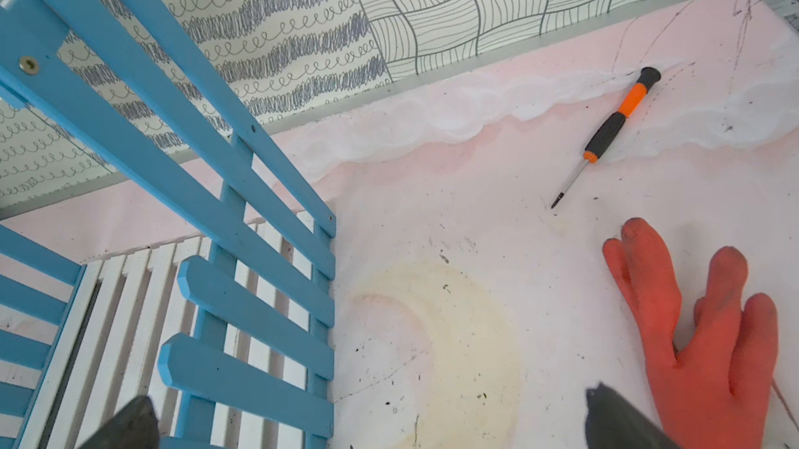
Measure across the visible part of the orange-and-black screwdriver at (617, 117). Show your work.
Real size ~ 14.4 cm
Edge pixels: (550, 207), (655, 68)
Apparent size = sqrt((655 - 550)**2 + (207 - 68)**2) = 174 px
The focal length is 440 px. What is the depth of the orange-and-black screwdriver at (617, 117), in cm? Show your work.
Distance = focal length * real size / apparent size = 440 * 14.4 / 174 = 36.4 cm
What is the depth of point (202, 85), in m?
0.266
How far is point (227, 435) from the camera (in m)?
0.320
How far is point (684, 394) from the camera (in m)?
0.237
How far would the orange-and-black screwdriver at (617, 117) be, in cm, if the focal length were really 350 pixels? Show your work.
Distance = focal length * real size / apparent size = 350 * 14.4 / 174 = 29.0 cm
